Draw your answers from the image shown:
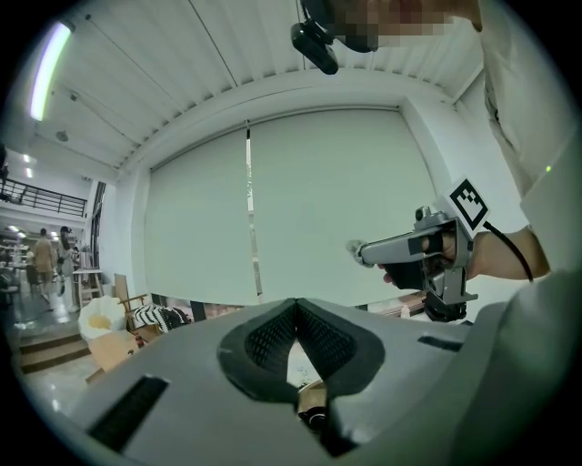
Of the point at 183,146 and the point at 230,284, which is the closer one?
the point at 230,284

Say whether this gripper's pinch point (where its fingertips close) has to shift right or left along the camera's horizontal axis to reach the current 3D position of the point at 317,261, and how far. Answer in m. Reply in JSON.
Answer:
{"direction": "right", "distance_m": 0.195}

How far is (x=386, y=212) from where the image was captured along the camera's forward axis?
1.02 meters

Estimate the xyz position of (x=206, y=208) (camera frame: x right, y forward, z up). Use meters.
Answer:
(-0.850, 1.236, 0.229)

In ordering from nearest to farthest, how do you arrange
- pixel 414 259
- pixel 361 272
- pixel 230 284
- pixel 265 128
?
1. pixel 414 259
2. pixel 361 272
3. pixel 230 284
4. pixel 265 128

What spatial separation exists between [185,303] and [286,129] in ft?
7.99

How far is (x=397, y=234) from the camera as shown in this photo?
99.2 cm

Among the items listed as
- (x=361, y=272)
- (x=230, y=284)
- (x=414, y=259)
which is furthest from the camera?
(x=230, y=284)

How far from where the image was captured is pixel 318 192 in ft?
3.64

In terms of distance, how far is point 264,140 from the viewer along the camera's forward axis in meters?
1.23

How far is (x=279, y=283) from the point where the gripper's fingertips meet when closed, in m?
1.04

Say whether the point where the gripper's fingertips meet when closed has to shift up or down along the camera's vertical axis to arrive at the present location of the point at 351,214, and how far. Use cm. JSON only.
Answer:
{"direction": "up", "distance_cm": 19.6}

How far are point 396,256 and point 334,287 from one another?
1.00m

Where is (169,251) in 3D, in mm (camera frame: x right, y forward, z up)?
(-1410, 1267, -229)

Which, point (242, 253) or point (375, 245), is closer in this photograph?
point (375, 245)

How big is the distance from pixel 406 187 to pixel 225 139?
1951mm

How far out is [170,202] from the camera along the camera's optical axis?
1.33 meters

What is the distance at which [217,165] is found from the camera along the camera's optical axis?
127.4 cm

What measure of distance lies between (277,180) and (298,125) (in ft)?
2.21

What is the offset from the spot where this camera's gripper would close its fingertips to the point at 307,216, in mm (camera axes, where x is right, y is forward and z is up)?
(120, 994, 181)

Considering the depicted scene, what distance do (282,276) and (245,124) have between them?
1628mm

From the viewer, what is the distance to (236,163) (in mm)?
1242

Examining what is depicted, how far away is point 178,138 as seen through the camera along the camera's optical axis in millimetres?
1229

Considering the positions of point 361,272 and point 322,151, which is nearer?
point 361,272

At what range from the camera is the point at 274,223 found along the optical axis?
1.13m

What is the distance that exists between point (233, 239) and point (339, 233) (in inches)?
35.76

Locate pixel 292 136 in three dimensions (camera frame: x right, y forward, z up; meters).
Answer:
(0.003, 1.197, 0.935)
